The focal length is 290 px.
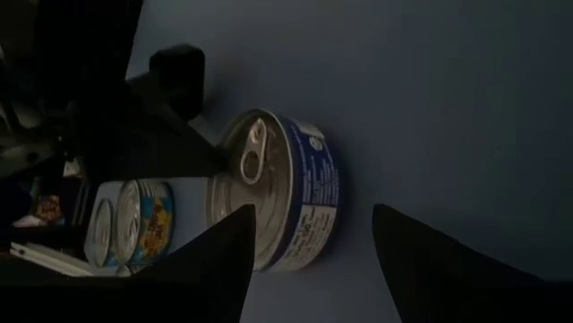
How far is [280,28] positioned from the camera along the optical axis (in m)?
0.205

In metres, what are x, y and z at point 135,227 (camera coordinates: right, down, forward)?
(-0.145, 0.061, 0.274)

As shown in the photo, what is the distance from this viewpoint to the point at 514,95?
0.345 ft

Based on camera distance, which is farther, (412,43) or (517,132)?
(412,43)

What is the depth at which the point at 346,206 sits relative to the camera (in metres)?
0.150

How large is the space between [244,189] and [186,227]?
139 millimetres

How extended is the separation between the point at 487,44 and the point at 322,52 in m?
0.086

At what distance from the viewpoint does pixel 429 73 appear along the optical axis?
5.04 inches

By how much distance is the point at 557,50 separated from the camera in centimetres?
9.9

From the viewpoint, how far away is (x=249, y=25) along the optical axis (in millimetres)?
234

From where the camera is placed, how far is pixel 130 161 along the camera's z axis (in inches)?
7.31

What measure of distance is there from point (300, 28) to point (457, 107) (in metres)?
0.115

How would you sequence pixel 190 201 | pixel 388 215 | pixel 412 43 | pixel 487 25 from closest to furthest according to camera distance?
pixel 388 215 < pixel 487 25 < pixel 412 43 < pixel 190 201

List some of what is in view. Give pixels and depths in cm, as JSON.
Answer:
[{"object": "tin", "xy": [282, 202], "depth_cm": 13.1}]

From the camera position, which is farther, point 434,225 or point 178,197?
point 178,197

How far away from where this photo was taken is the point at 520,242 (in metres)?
0.099

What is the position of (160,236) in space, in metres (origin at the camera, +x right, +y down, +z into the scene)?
(-0.123, 0.070, 0.277)

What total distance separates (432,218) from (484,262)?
59mm
